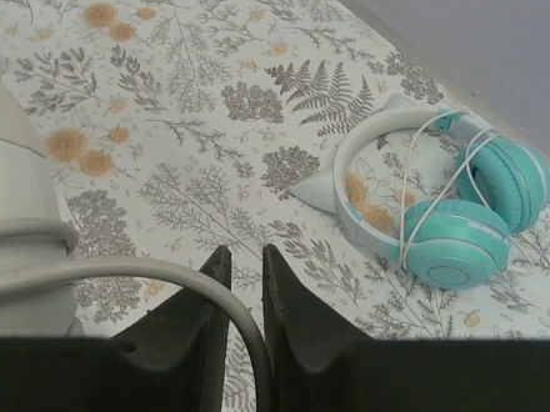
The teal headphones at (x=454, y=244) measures 17.0 cm across.
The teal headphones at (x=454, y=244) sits 38.6 cm from the camera.
